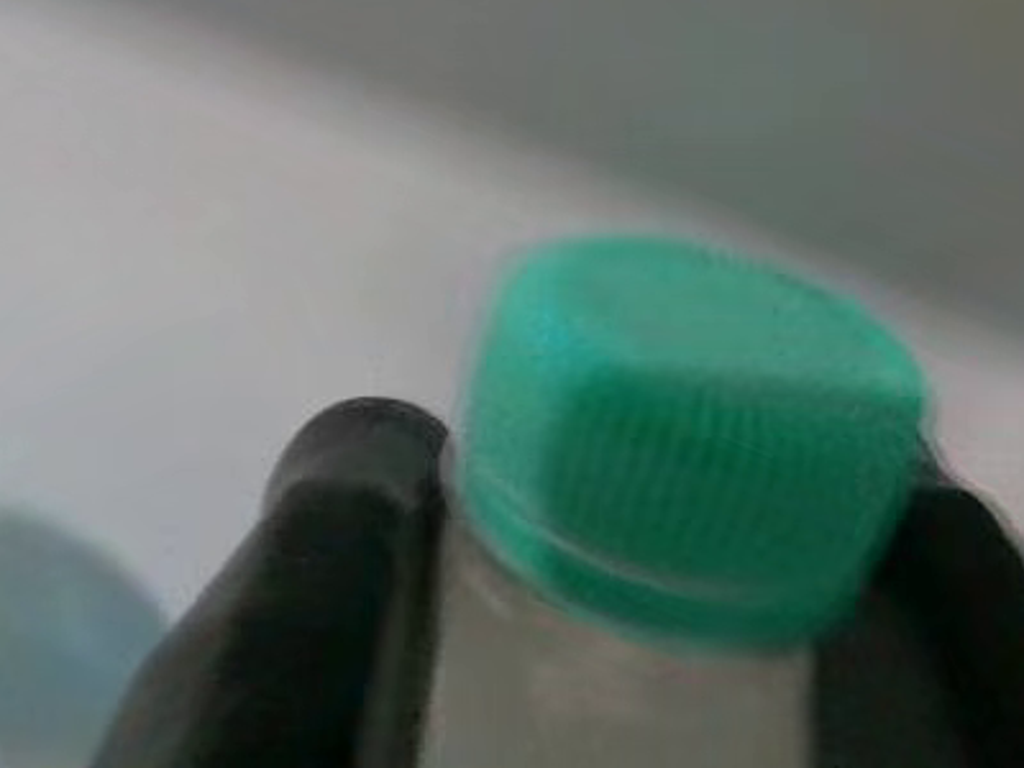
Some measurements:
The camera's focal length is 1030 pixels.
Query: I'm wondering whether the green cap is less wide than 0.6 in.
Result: nope
